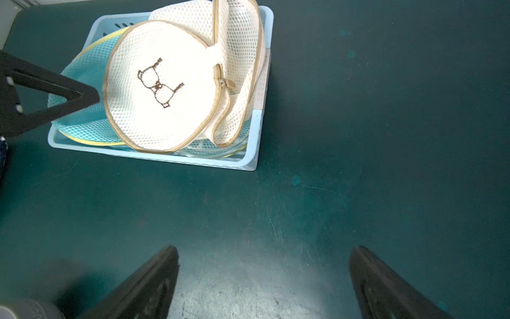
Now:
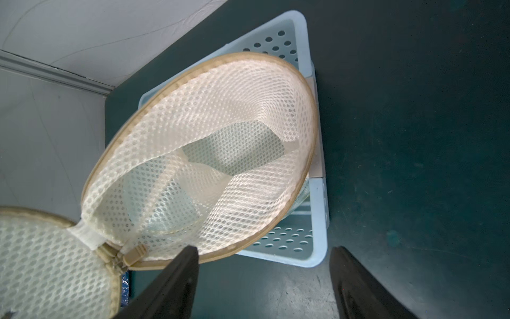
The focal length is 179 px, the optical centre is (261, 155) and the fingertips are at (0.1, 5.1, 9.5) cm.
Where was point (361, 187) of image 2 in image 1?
[282, 146]
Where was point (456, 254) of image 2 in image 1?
[327, 190]
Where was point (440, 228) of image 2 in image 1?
[322, 175]
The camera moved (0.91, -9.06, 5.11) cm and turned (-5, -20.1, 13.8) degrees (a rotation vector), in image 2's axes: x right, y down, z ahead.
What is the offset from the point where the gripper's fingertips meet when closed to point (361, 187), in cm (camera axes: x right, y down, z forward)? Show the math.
Match in image 1: (282, 146)
Lens distortion: small
Corrected for the turn = (282, 146) rotated by (5, 20.1, -13.8) degrees = (346, 115)
Parallax in y = 115 - 187 = -72 px
Pixels from centre = 115 - 155 = -40 px
Depth = (focal length * move down - pixels from centre * move ahead) / parallax = (179 * (-9.06) - (-40) * 5.11) / (-72) = (-1621.74 - (-204.4)) / (-72) = -1417.34 / (-72) = 19.7 cm
Right of the camera ≈ 10.9 cm
Down from the camera ≈ 3.3 cm
From the fingertips = (right, down, depth) - fingertips = (10.9, 3.3, 19.7) - (0.1, 5.1, 9.5) = (10.8, -1.8, 10.2) cm
Between the fingers? no
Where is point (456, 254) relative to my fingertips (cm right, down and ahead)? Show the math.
Match in image 1: (327, 190)
Lens distortion: small
Corrected for the turn = (327, 190) rotated by (5, 20.1, -13.8) degrees = (418, 151)
Parallax in y = 151 - 254 = -103 px
Pixels from centre = 151 - 155 = -4 px
Depth = (focal length * move down - pixels from centre * move ahead) / parallax = (179 * (-9.06) - (-4) * 5.11) / (-103) = (-1621.74 - (-20.44)) / (-103) = -1601.3 / (-103) = 15.5 cm
Right of the camera ≈ 16.9 cm
Down from the camera ≈ 8.1 cm
From the fingertips = (right, down, depth) - fingertips = (16.9, 8.1, 15.5) - (0.1, 5.1, 9.5) = (16.8, 3.0, 6.0) cm
Between the fingers? no
